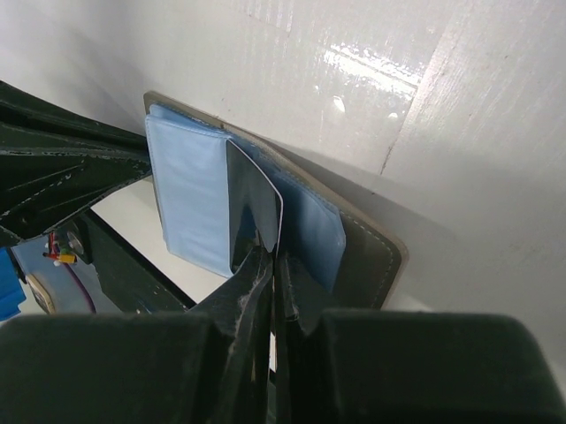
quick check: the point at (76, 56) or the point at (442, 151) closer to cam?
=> The point at (442, 151).
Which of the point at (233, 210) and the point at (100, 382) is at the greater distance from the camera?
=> The point at (233, 210).
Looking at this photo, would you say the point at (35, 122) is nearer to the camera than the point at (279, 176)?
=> No.
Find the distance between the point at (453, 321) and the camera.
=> 33 mm.
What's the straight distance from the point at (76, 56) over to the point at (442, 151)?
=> 219 mm.
